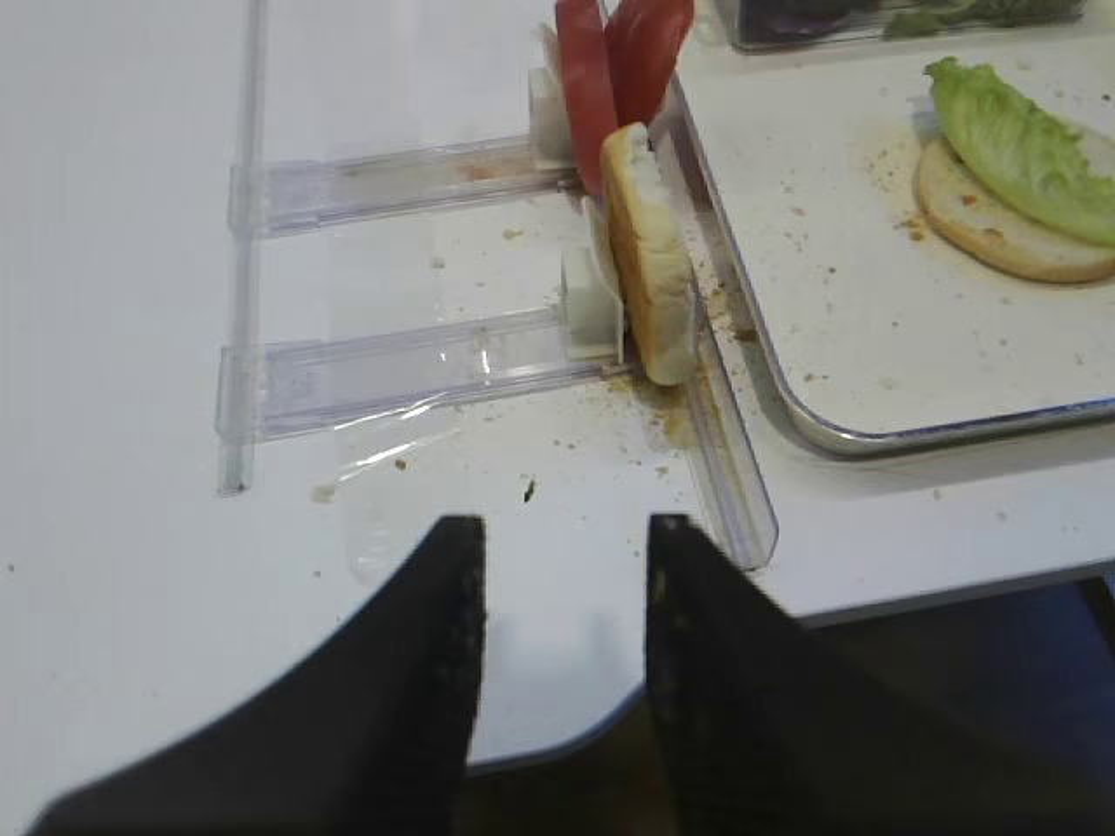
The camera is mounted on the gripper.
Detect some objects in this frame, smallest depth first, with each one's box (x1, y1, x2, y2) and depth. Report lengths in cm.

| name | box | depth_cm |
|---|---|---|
| bread slice | [601, 124, 697, 387] | 25.1 |
| red tomato slice | [606, 0, 693, 125] | 32.2 |
| red tomato slice | [556, 0, 618, 195] | 32.5 |
| white tray | [683, 28, 1115, 453] | 32.6 |
| green lettuce leaf | [925, 57, 1115, 247] | 33.5 |
| bread slice | [916, 138, 1115, 284] | 34.6 |

